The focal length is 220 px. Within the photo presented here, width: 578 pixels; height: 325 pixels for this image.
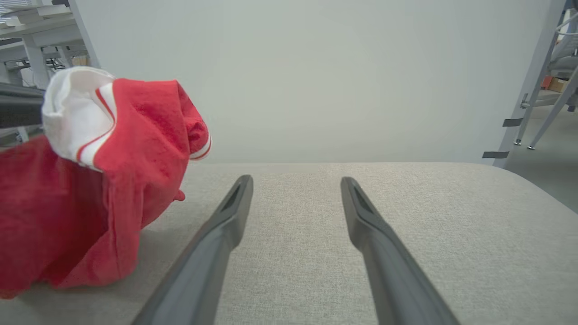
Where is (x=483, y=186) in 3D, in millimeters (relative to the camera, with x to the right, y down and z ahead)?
(317, 39, 350)

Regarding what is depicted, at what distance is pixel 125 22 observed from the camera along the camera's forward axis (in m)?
0.584

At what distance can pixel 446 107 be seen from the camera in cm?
55.6

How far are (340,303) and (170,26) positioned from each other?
71.3cm

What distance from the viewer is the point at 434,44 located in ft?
1.632

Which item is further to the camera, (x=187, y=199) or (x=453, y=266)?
(x=187, y=199)

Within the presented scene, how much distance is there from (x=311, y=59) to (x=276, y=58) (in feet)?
0.295

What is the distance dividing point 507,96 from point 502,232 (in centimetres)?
45.1

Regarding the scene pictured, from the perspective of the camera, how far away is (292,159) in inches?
27.59

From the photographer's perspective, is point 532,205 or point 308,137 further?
point 308,137

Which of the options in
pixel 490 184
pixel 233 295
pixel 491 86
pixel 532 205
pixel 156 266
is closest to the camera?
pixel 233 295

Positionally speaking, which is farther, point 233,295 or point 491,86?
point 491,86

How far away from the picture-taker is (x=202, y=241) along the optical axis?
7.1cm

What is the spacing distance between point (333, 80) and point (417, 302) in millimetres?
579

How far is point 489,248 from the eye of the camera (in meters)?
0.241

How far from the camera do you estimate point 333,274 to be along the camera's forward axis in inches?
8.88

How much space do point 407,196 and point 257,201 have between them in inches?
9.00

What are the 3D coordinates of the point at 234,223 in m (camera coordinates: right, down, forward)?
(-0.020, 0.023, 0.082)

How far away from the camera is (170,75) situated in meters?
0.636

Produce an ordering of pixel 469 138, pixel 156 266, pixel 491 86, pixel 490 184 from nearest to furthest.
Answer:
pixel 156 266 → pixel 490 184 → pixel 491 86 → pixel 469 138

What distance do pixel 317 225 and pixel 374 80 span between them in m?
0.434

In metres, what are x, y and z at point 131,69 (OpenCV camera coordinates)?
(-0.474, -0.278, 0.650)

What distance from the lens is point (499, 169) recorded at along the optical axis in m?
0.416
